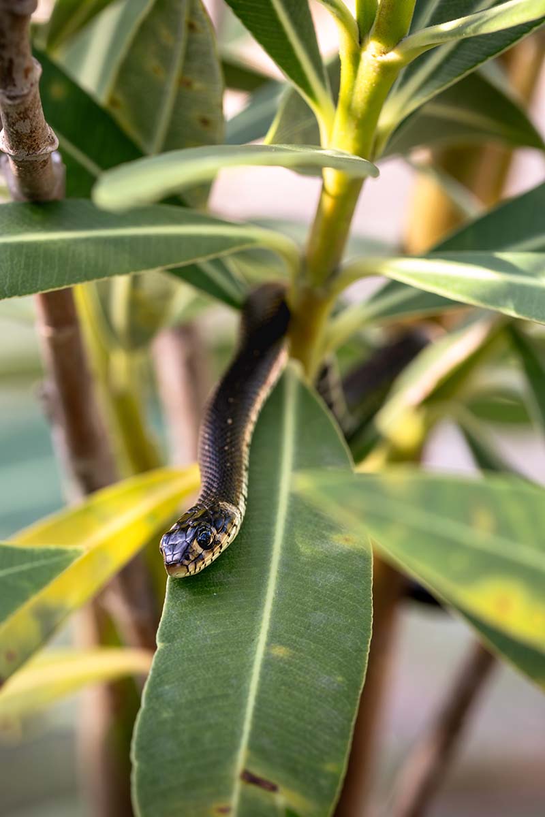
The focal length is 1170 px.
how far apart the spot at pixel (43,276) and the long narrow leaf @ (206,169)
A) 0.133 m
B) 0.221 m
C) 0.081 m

C

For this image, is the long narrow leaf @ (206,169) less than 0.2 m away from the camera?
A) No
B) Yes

A

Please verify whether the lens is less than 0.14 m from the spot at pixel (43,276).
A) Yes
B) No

B

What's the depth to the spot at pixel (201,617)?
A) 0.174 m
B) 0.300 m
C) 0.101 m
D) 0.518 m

B

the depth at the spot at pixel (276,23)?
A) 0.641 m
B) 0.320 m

B

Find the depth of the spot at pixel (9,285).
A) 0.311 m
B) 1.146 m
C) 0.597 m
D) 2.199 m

A

